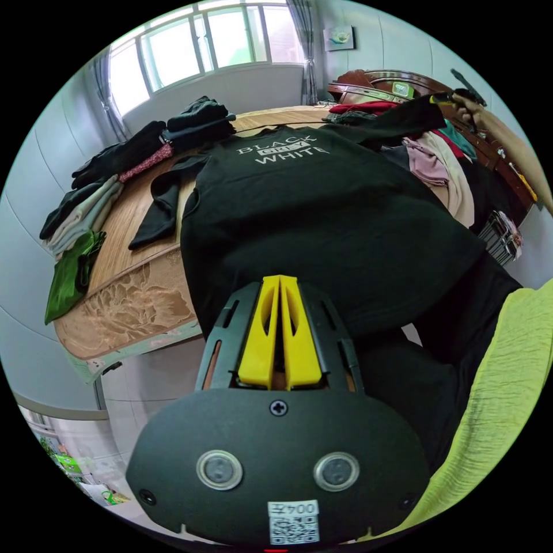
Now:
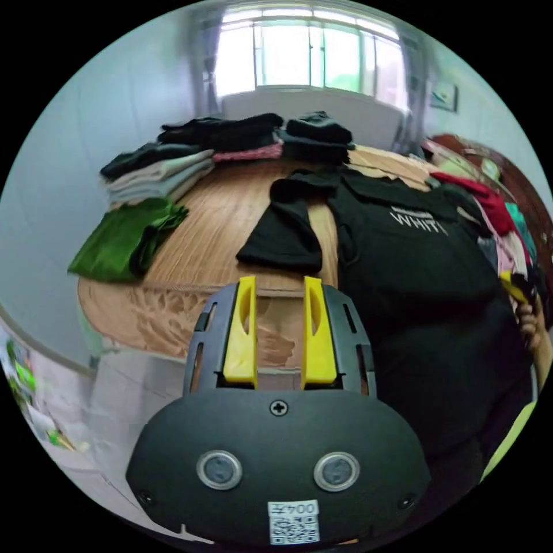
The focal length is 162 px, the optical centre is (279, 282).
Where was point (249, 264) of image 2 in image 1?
[136, 249]
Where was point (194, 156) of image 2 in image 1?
[102, 188]
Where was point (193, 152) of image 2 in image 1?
[100, 185]
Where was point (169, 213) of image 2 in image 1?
[93, 241]
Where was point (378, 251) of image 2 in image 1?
[224, 194]
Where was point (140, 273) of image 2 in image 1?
[84, 290]
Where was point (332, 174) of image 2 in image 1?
[209, 150]
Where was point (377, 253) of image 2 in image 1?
[222, 196]
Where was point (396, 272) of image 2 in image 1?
[238, 203]
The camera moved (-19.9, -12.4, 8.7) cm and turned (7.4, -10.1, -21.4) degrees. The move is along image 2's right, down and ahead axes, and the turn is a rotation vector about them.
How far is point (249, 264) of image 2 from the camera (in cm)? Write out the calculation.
Same point in image 1: (136, 249)
Lens distortion: too large to triangulate
Depth ~ 30.3 cm
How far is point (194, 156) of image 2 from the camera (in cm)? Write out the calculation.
Same point in image 1: (102, 188)
Lens distortion: too large to triangulate
Depth ~ 52.1 cm
